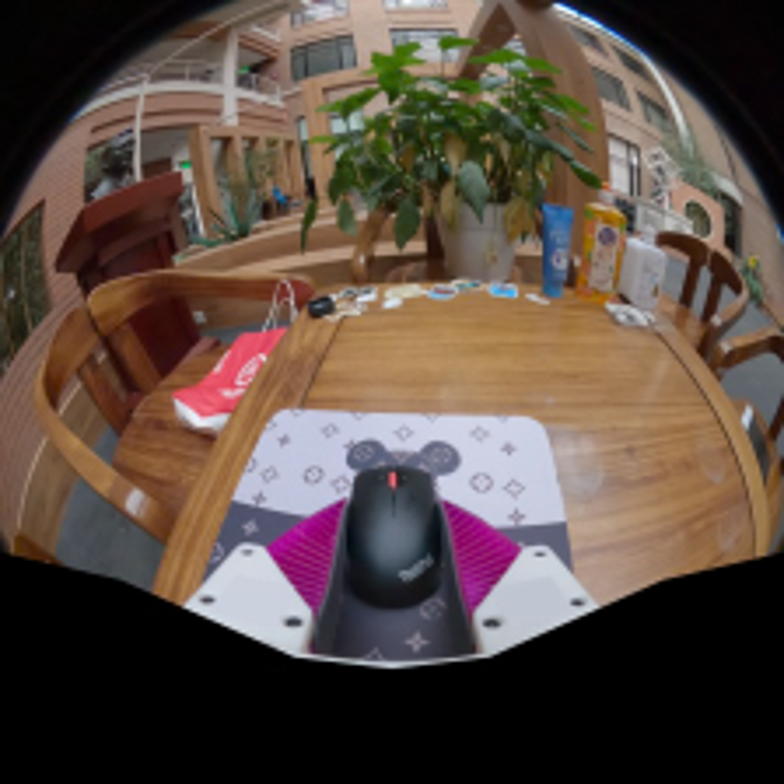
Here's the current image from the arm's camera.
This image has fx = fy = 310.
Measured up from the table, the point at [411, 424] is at 0.0 centimetres.
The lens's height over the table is 19.8 centimetres.
